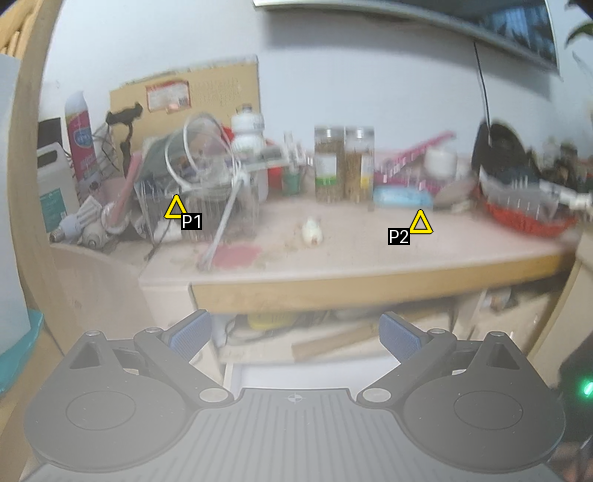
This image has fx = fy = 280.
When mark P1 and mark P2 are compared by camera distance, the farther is mark P2.
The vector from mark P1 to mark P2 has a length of 396 mm.
